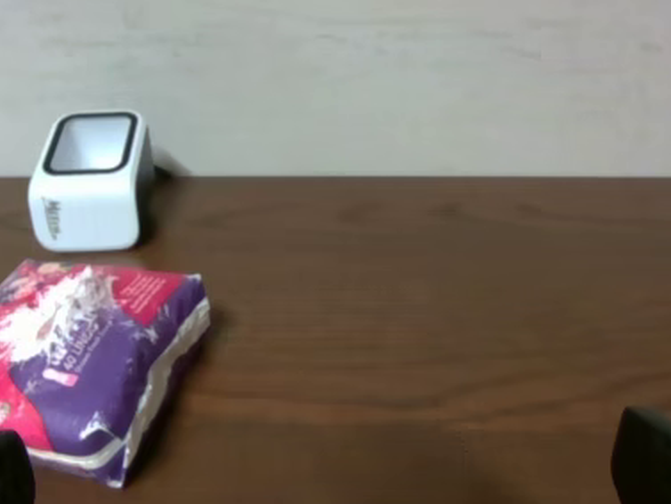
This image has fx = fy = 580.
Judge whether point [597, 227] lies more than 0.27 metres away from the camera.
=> yes
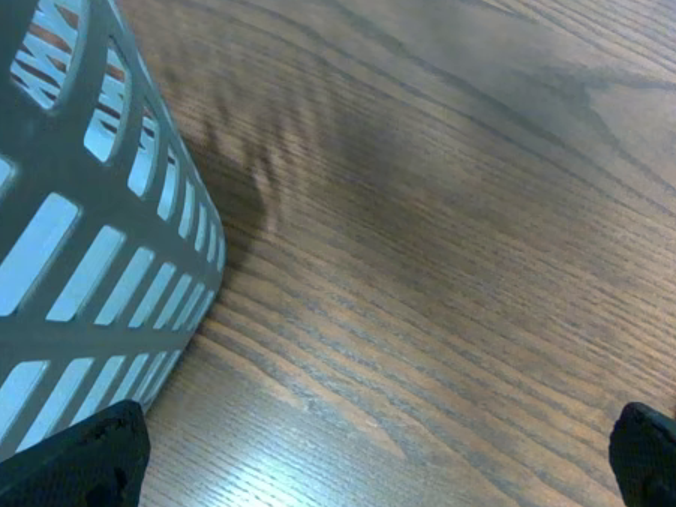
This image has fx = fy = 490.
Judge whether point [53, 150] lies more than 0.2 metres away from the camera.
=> no
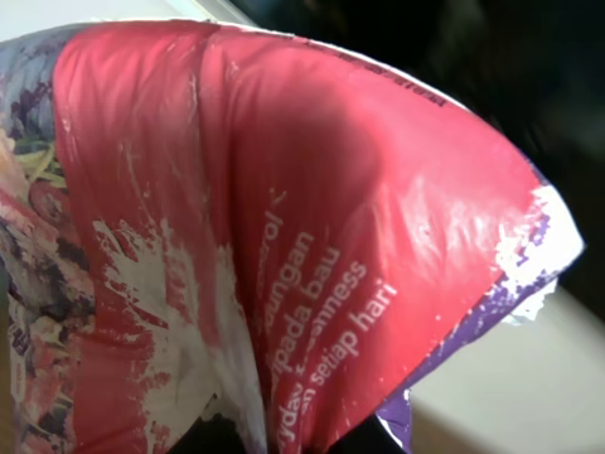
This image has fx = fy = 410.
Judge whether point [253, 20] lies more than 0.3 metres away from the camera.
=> yes
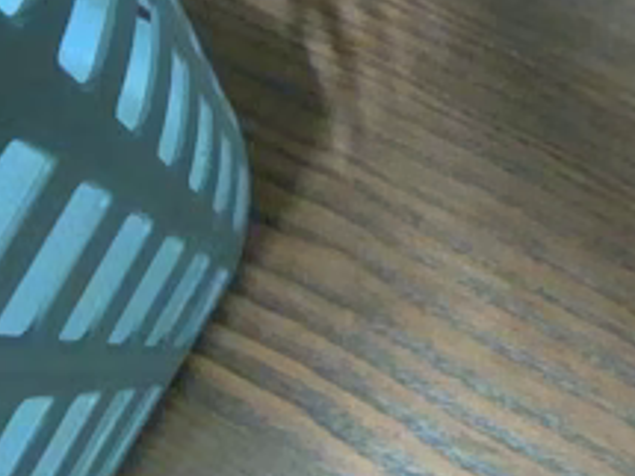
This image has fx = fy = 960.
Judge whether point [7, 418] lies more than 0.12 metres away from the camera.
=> yes
